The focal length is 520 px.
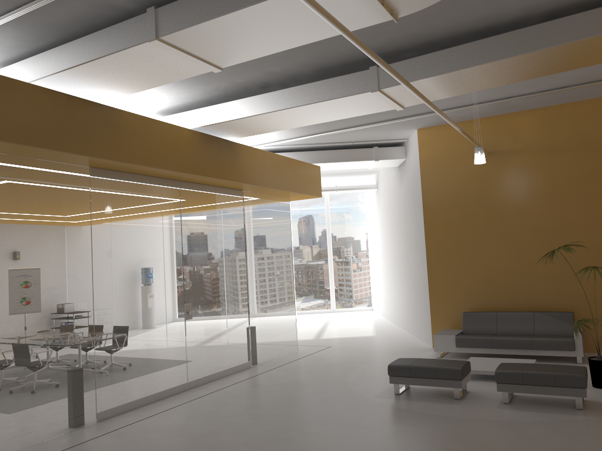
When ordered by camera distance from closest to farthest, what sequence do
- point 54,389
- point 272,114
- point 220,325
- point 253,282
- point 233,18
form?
point 233,18
point 54,389
point 272,114
point 220,325
point 253,282

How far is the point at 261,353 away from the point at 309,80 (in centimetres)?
518

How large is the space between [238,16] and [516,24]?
3.39 m

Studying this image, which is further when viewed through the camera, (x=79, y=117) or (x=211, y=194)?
(x=211, y=194)

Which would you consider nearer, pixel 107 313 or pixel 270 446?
pixel 270 446

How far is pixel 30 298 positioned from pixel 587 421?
20.8ft

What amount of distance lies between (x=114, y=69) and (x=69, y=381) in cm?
374

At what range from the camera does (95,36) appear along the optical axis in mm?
5432

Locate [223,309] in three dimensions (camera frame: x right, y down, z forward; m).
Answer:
(-1.35, 1.45, 9.03)

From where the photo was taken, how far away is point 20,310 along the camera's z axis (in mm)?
5862

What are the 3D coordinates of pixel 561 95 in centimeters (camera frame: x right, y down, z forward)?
(450, -225, 899)

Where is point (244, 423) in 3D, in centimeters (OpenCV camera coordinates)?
(-67, 237, 623)

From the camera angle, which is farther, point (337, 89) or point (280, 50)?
point (337, 89)

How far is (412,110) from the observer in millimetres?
9430

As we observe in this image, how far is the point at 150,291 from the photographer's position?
759 centimetres

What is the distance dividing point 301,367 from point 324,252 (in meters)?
9.55

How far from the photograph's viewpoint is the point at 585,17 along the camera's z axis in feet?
18.1

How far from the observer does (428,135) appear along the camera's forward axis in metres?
10.7

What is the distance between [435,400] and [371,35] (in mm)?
4646

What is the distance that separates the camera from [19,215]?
19.5ft

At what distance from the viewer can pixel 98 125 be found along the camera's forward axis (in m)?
6.40

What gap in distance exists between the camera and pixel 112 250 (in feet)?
23.2

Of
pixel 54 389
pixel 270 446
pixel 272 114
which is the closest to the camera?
pixel 270 446
